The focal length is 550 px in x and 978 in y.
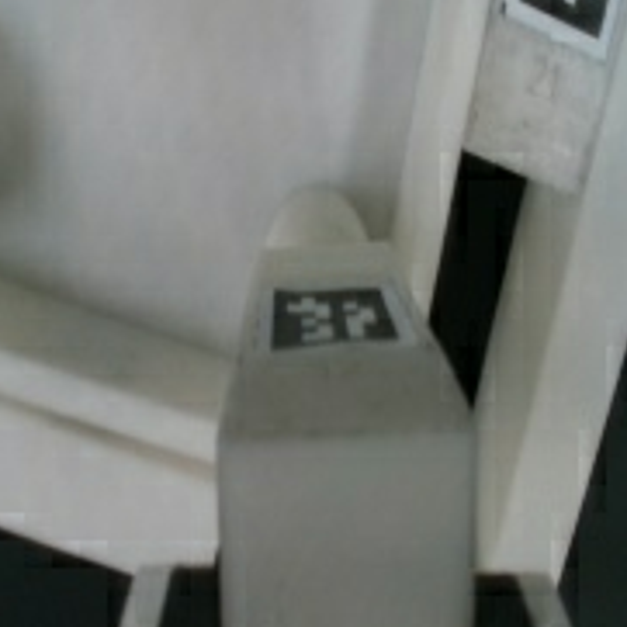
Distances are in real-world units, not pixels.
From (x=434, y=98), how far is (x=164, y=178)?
75mm

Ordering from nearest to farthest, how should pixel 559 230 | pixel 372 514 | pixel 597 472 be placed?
1. pixel 372 514
2. pixel 559 230
3. pixel 597 472

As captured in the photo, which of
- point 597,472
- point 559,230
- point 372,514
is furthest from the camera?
point 597,472

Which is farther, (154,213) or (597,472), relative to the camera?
(597,472)

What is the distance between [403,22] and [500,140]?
0.112ft

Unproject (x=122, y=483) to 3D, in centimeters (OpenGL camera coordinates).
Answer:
(-5.0, -2.5, -14.2)

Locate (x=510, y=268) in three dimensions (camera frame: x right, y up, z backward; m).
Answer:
(0.059, 0.008, -0.164)

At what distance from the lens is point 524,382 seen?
0.486 feet

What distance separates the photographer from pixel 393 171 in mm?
156

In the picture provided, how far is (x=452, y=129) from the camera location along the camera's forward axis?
12.8 centimetres

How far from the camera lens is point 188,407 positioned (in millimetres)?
141

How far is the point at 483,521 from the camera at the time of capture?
16.1 cm

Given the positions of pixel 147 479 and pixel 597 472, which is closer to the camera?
pixel 147 479

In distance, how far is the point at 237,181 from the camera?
0.508ft

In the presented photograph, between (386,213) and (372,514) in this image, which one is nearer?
(372,514)

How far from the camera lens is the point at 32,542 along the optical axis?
17.8 centimetres

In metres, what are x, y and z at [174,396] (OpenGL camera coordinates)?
(-0.036, -0.012, -0.143)

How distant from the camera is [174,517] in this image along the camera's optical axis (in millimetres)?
144

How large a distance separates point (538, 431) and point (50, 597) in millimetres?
156

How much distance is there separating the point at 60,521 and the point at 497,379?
4.90 inches

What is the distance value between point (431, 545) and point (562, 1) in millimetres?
91

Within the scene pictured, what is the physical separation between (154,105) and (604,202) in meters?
0.116

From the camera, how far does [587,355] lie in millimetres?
141
